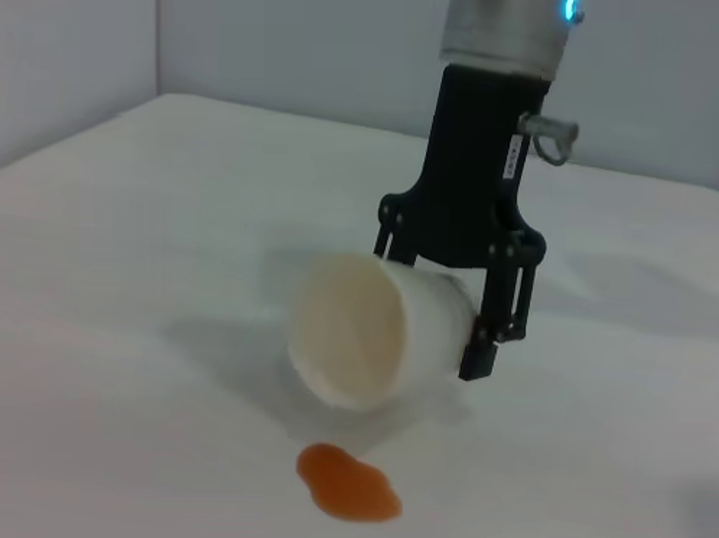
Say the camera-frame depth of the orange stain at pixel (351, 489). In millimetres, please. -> 392 millimetres
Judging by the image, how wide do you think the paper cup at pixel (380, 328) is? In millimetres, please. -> 83 millimetres
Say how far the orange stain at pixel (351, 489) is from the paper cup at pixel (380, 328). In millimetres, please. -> 73 millimetres
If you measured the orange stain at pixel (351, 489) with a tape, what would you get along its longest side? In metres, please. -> 0.053 metres
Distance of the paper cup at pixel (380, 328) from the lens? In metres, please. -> 0.402 metres
